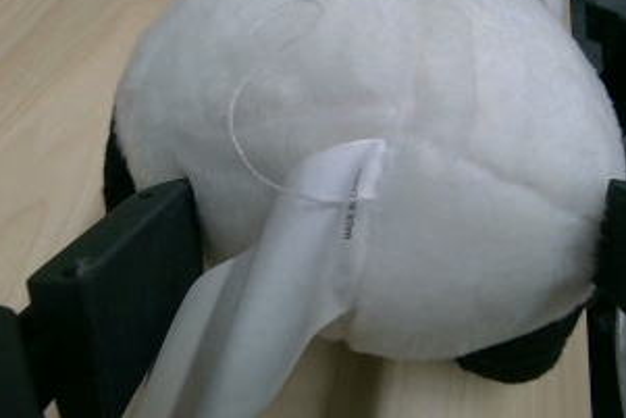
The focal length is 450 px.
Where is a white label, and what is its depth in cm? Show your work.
Location: (310, 231)
Edges: (235, 256), (319, 331)
Size in the image = √((319 - 235)² + (331 - 256)²) = 113 px
Physical size ≈ 1.9 cm
Distance = focal length × physical size / size in the image = 450 × 1.9 / 113 = 7.6 cm
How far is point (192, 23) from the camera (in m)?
0.09
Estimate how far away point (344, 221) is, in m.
0.08
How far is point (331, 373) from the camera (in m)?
0.17
